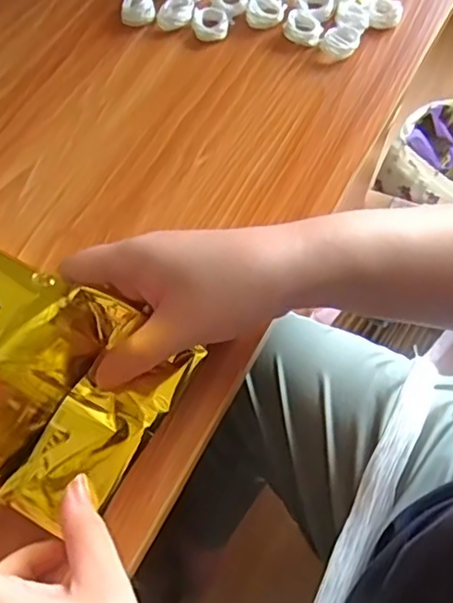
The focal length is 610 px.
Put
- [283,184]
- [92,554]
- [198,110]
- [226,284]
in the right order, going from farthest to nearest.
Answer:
[198,110] > [283,184] > [226,284] > [92,554]

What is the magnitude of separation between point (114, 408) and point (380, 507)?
0.982 ft

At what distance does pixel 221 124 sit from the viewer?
0.440 metres

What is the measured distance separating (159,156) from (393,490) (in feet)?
1.128

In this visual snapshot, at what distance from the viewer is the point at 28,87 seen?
45.3cm

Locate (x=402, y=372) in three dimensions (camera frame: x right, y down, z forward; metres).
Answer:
(0.173, 0.070, 0.597)

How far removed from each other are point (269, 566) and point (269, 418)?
0.578 m

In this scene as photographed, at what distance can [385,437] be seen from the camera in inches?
21.49

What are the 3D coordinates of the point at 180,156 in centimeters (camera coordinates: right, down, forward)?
(-3.3, -10.1, 42.5)

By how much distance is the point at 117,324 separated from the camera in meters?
0.333

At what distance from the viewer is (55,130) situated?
0.438 m

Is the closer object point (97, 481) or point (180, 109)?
point (97, 481)

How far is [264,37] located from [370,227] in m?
0.240

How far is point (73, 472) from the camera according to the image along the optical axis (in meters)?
0.314

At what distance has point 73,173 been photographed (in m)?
0.422

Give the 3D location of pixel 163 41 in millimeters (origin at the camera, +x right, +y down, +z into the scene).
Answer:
(-49, -203, 473)

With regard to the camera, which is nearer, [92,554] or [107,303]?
[92,554]

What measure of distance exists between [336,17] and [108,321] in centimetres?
31.6

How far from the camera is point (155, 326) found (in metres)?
0.312

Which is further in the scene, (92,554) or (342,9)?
(342,9)

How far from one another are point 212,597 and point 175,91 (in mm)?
881

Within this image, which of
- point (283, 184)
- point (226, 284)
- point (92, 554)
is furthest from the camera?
point (283, 184)

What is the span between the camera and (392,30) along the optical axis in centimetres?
48.9
